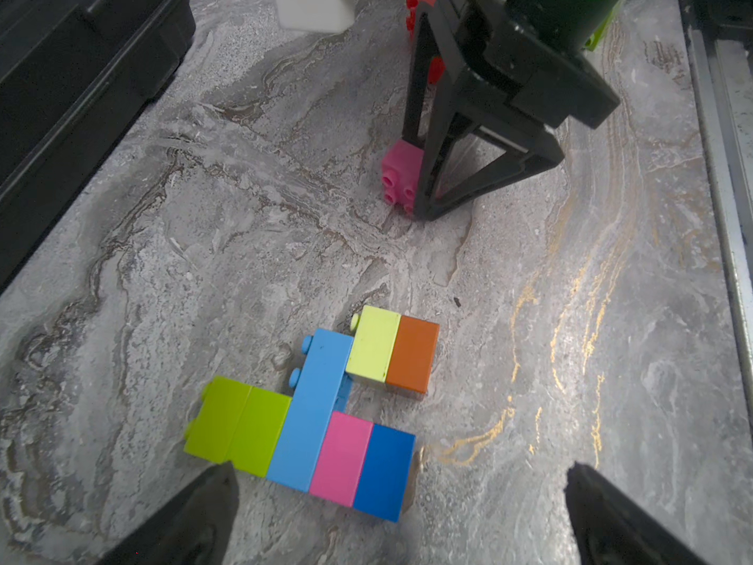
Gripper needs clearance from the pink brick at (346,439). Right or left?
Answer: Right
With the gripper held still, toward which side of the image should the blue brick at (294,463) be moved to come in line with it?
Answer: Right
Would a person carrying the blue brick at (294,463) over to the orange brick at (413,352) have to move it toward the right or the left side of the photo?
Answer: Right
